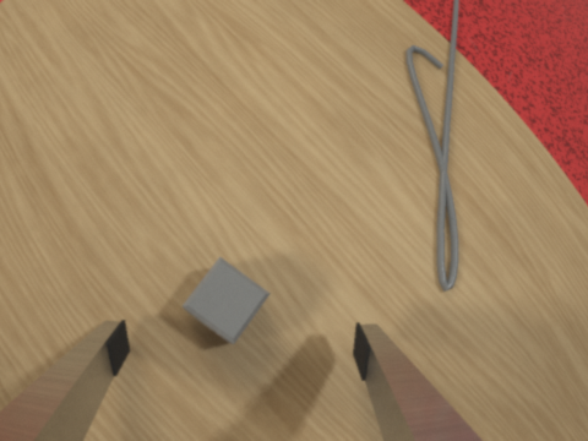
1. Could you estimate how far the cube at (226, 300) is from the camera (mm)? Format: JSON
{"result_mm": 130}
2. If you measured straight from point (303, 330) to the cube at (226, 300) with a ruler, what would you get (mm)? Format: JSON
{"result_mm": 39}
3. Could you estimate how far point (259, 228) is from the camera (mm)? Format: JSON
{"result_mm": 163}
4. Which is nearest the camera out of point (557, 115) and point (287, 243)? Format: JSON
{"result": "point (287, 243)"}
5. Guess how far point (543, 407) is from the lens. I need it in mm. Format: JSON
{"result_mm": 168}
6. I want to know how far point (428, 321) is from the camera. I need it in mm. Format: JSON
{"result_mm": 167}
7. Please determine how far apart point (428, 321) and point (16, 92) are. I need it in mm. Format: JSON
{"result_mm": 221}
